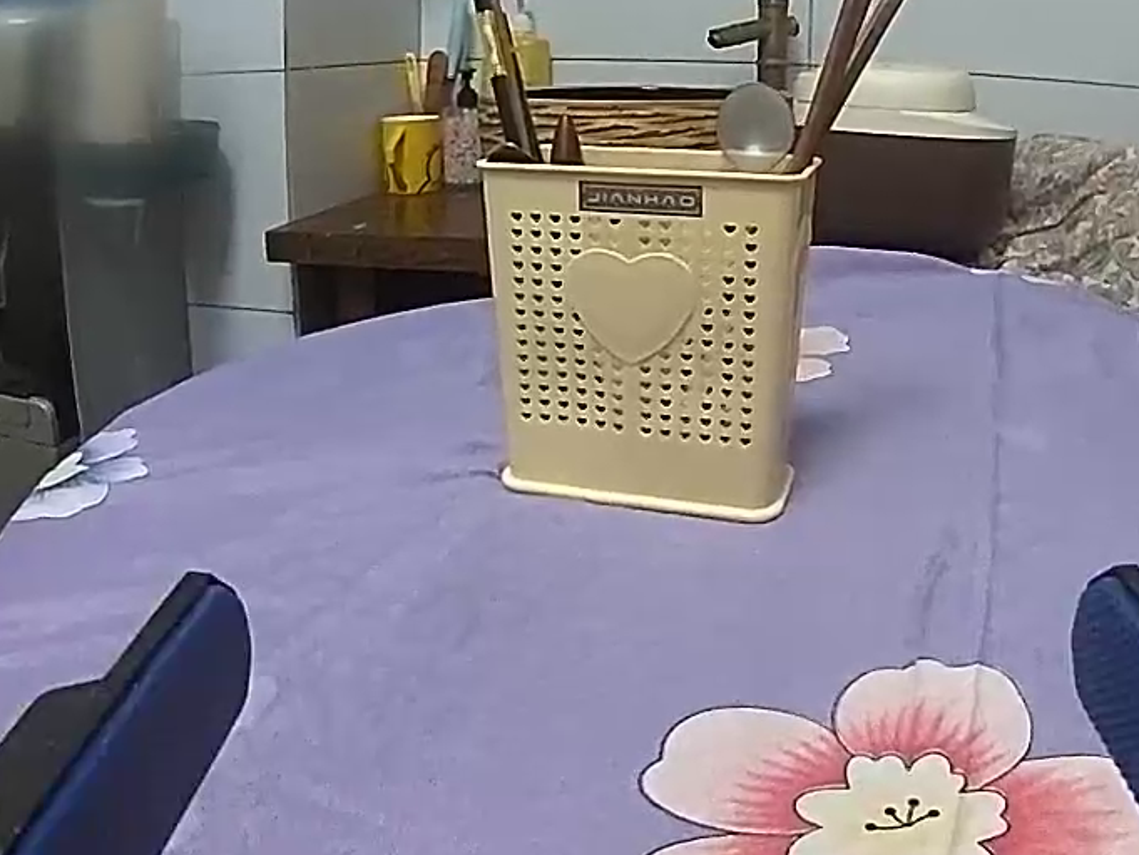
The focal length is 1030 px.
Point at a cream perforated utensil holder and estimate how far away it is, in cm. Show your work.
Location: (644, 271)
Opposite edges: (497, 316), (797, 341)
Apparent size = sqrt((797 - 497)^2 + (341 - 316)^2) = 301 px
True size: about 13.2 cm
Depth = focal length * true size / apparent size = 1030 * 13.2 / 301 = 45.2 cm
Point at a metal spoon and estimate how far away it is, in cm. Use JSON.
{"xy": [756, 127], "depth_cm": 45.8}
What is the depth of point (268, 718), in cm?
29.4
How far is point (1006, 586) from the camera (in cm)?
38.4
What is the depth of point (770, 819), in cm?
26.2
